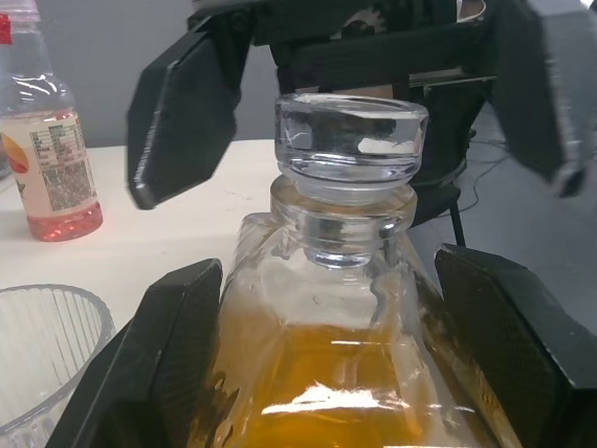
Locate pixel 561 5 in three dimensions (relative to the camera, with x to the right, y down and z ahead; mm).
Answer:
(48, -40, 76)

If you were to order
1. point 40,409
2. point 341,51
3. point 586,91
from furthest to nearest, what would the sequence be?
point 341,51 → point 40,409 → point 586,91

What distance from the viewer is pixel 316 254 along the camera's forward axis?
8.2cm

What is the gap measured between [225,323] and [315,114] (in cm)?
4.4

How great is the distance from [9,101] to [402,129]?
1.156 ft

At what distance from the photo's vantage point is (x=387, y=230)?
8.0 cm

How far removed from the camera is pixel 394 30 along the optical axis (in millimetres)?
117

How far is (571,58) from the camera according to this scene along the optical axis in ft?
0.226

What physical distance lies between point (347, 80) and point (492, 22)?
40 mm

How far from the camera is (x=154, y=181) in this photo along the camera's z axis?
0.253 ft

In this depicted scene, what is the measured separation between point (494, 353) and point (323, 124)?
49 millimetres

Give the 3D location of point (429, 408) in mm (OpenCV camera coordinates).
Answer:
(22, 31, 68)

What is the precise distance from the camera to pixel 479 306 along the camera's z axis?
75 millimetres

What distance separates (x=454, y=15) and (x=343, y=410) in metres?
0.103

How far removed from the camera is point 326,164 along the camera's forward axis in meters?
0.074

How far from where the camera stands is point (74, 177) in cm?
35.0

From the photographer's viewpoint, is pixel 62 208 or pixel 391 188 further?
pixel 62 208

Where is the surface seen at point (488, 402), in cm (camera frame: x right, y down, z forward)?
(3.3, 3.1, 7.1)

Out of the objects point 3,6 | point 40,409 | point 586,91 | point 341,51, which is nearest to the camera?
point 586,91

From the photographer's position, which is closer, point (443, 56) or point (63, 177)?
point (443, 56)

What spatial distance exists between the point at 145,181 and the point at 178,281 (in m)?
0.019

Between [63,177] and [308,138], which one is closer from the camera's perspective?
[308,138]

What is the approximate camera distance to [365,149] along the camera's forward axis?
0.234 ft
